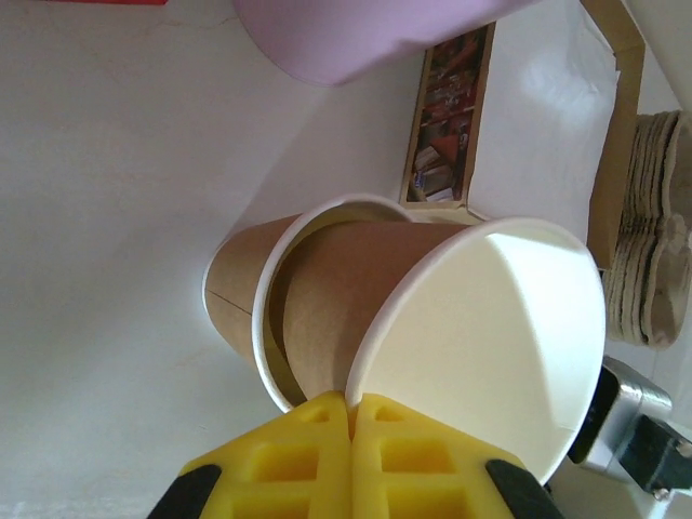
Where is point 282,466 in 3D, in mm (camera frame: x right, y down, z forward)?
(-11, 36, 73)

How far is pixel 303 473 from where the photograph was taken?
72mm

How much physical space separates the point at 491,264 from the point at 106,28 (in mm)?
182

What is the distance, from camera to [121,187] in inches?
7.31

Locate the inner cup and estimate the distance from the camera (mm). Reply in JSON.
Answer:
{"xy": [487, 335], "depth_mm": 138}

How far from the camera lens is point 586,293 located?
0.116m

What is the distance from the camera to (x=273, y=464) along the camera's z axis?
0.072 m

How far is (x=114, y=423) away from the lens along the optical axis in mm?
191

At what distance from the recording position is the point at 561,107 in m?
0.341

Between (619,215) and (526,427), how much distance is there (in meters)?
0.315

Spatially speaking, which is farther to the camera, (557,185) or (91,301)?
(557,185)

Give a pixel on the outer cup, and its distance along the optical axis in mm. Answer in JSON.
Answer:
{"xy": [233, 292], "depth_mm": 159}

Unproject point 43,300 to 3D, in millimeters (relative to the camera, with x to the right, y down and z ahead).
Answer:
(-123, 17, 172)

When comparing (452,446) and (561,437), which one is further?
(561,437)

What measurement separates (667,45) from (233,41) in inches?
22.87

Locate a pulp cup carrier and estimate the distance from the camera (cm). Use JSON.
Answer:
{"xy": [654, 216], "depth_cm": 37.1}

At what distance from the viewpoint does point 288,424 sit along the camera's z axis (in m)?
0.077

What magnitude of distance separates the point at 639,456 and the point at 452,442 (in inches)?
5.34

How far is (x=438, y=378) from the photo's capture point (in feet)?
0.458

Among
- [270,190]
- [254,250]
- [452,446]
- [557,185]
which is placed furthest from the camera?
[557,185]
